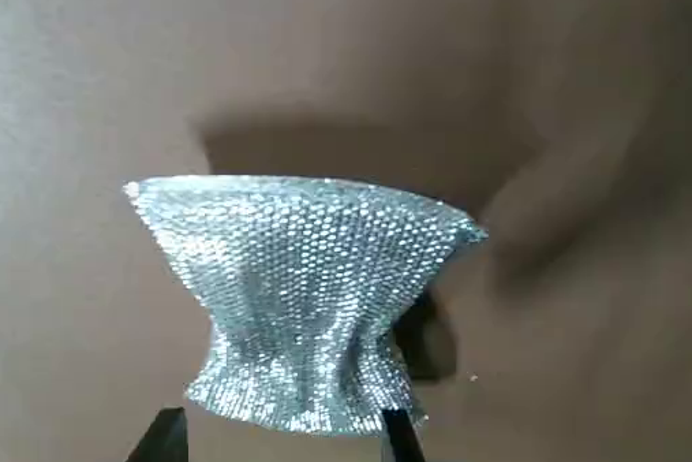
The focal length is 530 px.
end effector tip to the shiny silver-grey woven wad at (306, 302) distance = 0.039 m
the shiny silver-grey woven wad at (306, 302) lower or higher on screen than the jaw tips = higher
